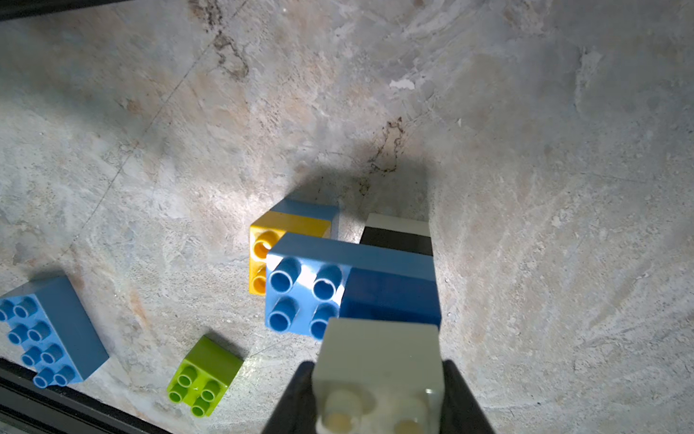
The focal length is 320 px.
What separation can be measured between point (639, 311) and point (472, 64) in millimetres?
164

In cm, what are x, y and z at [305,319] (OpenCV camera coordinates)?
(-1.6, 3.8, 13.2)

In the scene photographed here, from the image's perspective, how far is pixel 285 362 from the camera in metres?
0.23

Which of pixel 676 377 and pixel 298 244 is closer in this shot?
pixel 298 244

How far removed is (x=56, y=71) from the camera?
0.17m

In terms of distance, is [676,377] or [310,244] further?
[676,377]

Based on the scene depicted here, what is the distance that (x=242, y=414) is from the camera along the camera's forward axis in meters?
0.25

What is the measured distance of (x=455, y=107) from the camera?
0.15 meters

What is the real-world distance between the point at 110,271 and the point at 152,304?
0.03 metres

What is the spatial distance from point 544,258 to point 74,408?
35.0cm

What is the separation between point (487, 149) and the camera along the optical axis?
0.503 feet

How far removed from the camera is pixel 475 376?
20.7 centimetres

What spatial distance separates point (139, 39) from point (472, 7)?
159mm

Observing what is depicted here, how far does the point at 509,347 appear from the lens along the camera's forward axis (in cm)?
19.6

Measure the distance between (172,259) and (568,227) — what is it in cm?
23.0

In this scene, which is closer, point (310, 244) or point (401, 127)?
point (310, 244)

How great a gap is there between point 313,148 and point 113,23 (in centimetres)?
11.0

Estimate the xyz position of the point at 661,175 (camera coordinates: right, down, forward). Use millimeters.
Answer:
(156, -19, 145)

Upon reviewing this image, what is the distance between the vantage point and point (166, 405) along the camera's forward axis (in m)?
0.26

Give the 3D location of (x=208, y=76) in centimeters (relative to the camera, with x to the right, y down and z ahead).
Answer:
(-6.8, -6.5, 16.1)

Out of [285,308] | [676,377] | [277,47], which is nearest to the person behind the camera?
[285,308]

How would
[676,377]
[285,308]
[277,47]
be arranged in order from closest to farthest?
[285,308] → [277,47] → [676,377]

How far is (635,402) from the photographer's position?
198 millimetres
